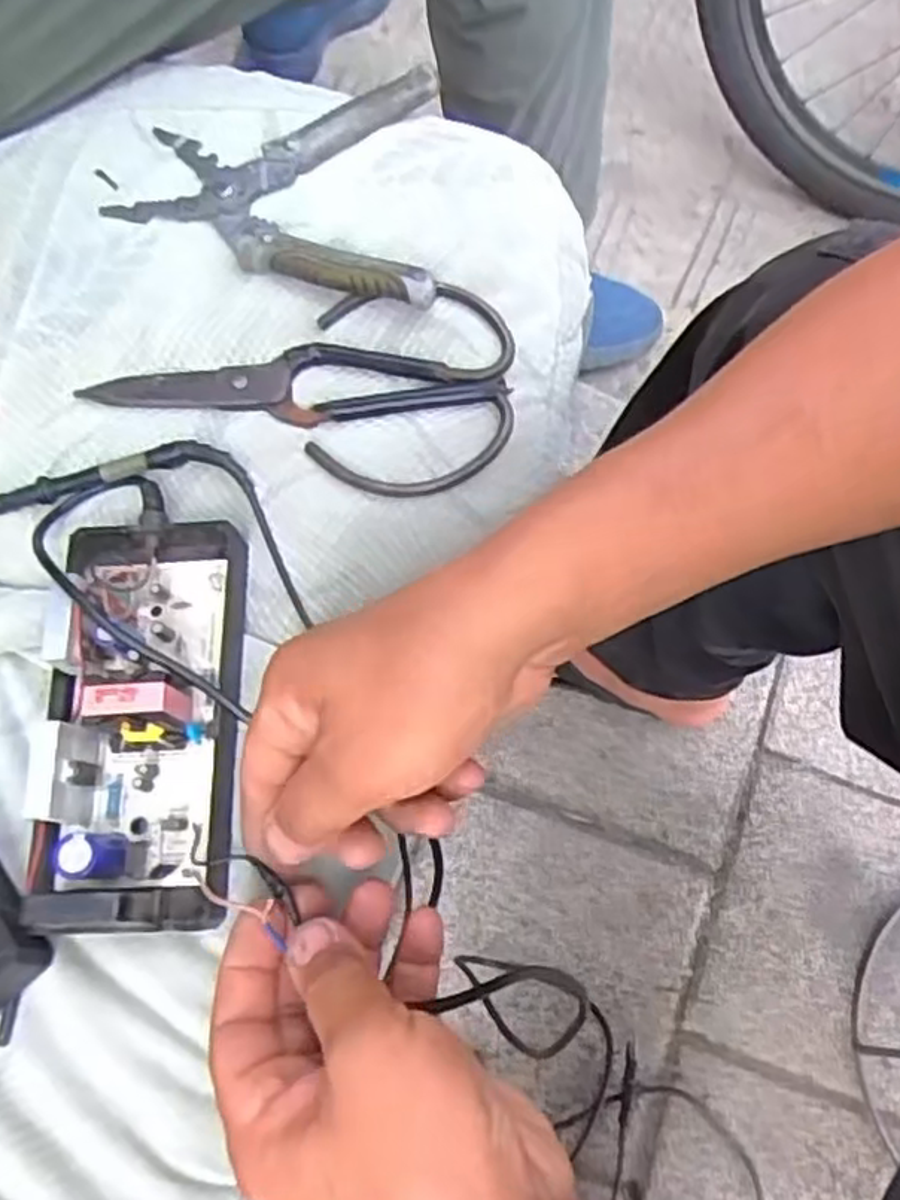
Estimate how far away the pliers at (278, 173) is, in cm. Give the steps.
Edge pixels: (102, 213), (435, 78)
Real size parallel to the image plane ~ 18.2 cm
Apparent size = sqrt((435 - 102)**2 + (213 - 78)**2) = 359 px
Focal length ~ 930 px
Depth = focal length * real size / apparent size = 930 * 18.2 / 359 = 47.1 cm
